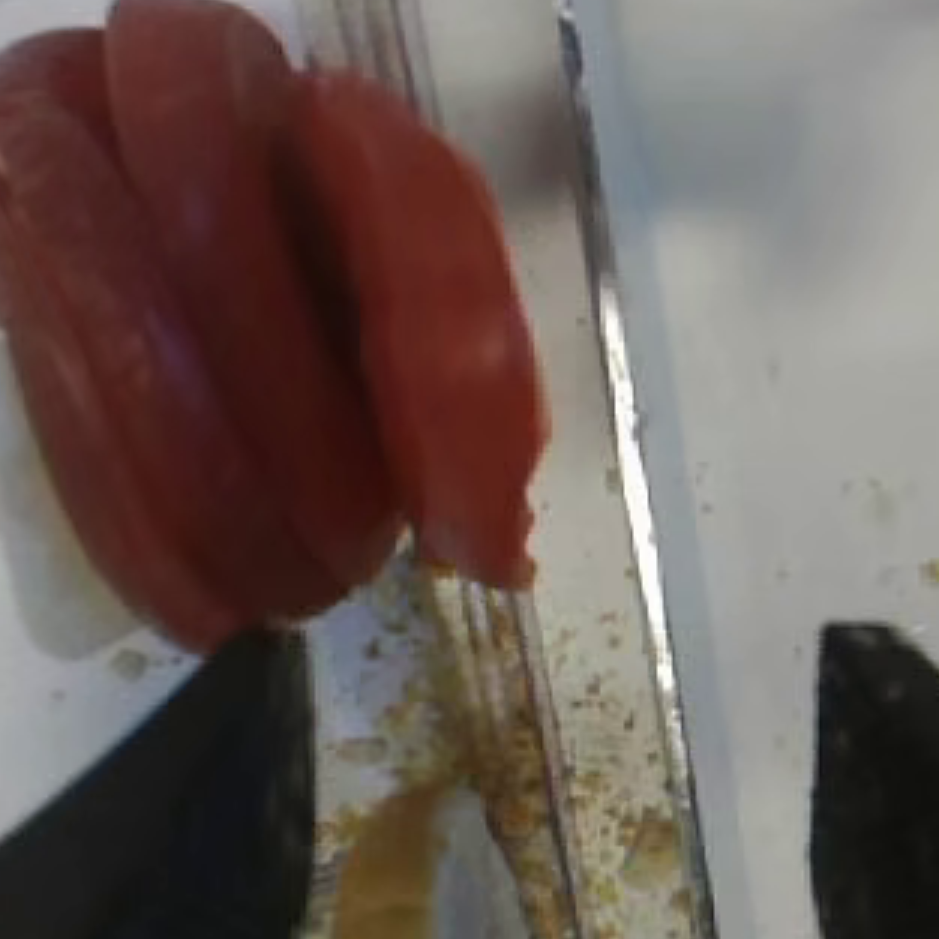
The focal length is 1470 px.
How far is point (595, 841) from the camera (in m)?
0.246
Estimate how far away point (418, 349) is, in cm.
14.6
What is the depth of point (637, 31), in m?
0.212
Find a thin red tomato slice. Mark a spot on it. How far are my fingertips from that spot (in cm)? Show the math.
Where the fingertips would meet: pixel (567, 731), depth ≈ 12.1 cm
Thin red tomato slice: pixel (403, 208), depth ≈ 14.7 cm
Forward = object depth - fingertip depth = 14.7 - 12.1 = 2.6 cm
Right of the fingertips ≈ -1.6 cm
Down from the fingertips ≈ -4.6 cm
Straight-line distance = √(forward² + right² + down²) = √(2.6² + (-1.6)² + (-4.6)²) = 5.5 cm
